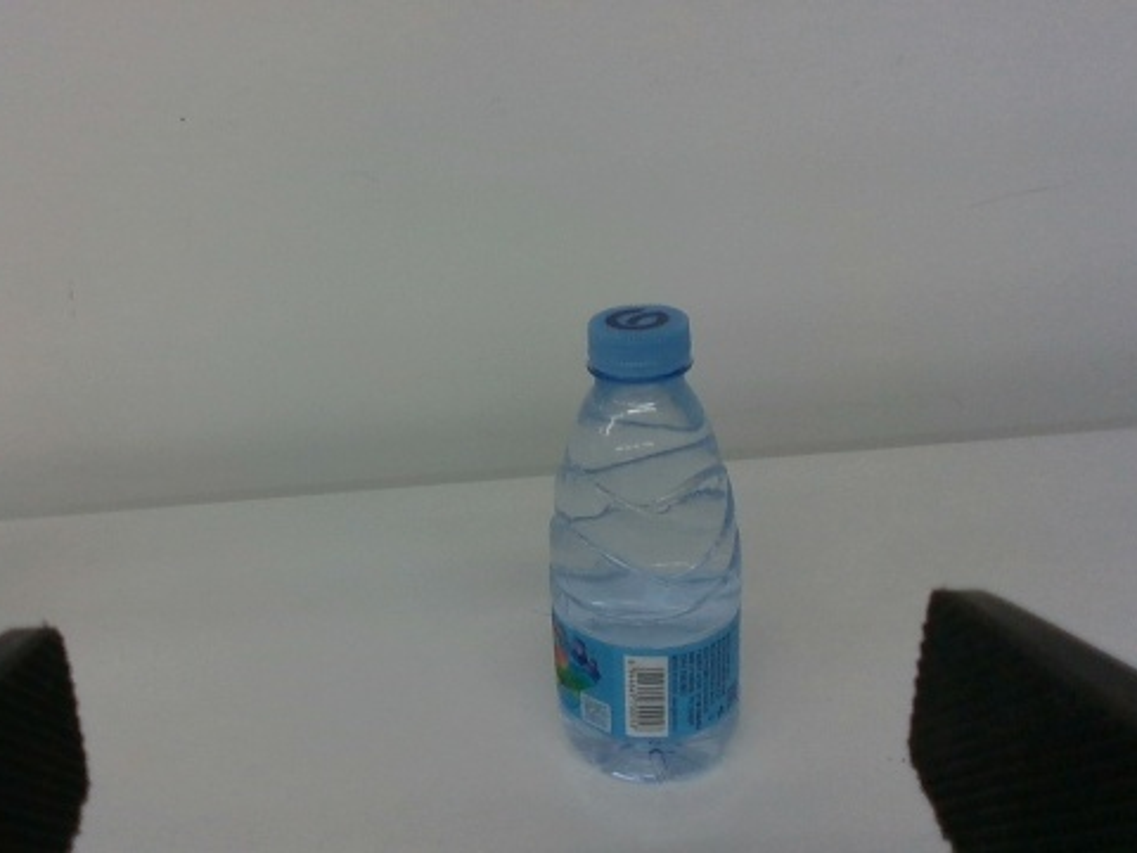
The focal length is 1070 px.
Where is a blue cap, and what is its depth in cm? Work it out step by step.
Position in the image: (636, 332)
Edge pixels: (588, 343), (688, 343)
Size in pixels = 688 - 588 = 100 px
Physical size ≈ 2.9 cm
Depth = focal length · physical size / size in pixels = 1070 · 2.9 / 100 = 31.0 cm
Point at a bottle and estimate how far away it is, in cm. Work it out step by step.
Position in the image: (645, 581)
Edge pixels: (645, 306), (645, 780)
Size in pixels = 780 - 306 = 474 px
Physical size ≈ 16.1 cm
Depth = focal length · physical size / size in pixels = 1070 · 16.1 / 474 = 36.3 cm
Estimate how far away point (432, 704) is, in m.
0.42
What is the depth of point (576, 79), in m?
0.56
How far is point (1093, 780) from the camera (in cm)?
8.5
